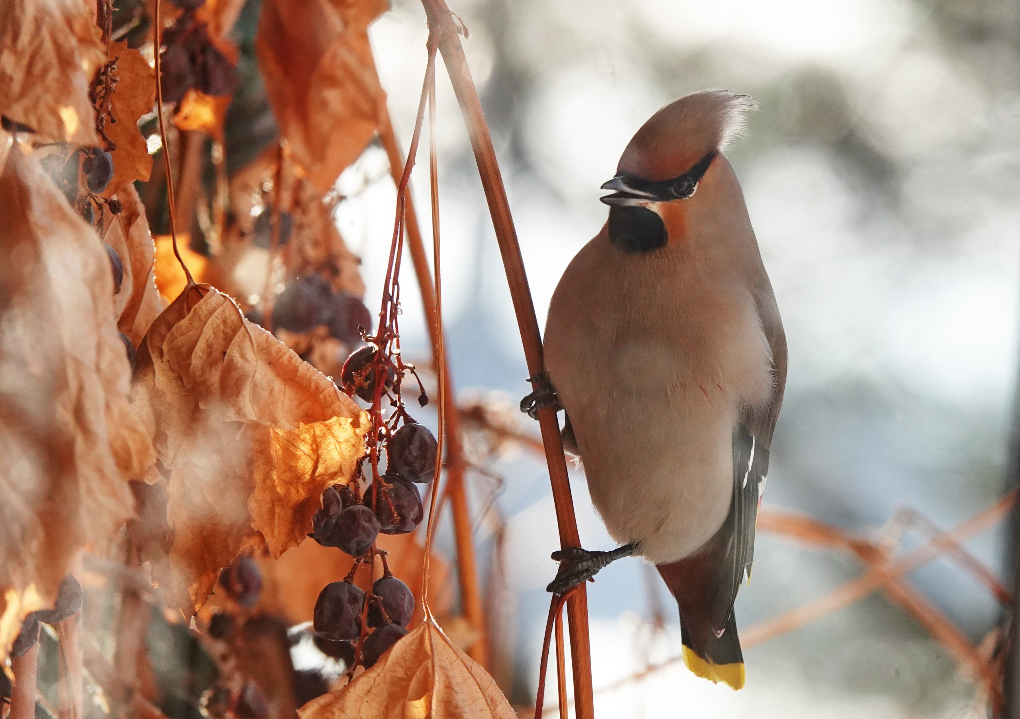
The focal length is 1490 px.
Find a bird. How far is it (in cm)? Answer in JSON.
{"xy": [672, 371], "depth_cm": 47.7}
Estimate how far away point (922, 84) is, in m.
0.62
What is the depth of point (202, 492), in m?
0.34
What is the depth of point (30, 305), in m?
0.29
